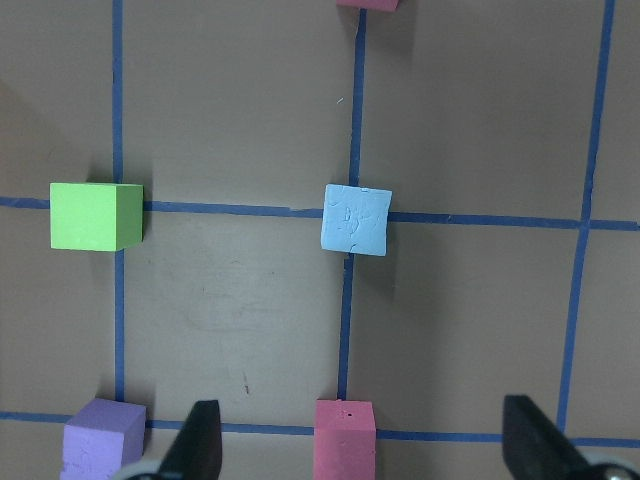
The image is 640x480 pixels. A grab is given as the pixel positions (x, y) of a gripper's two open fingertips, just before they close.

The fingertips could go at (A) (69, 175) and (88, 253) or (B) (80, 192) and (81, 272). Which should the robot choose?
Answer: A

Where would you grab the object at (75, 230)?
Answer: [[93, 254], [115, 176]]

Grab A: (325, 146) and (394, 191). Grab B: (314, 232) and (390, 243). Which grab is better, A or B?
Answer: B

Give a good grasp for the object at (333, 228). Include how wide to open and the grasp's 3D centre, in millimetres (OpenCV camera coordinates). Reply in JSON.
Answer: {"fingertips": [[313, 214], [393, 222]], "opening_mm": 86, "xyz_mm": [32, -22, 498]}

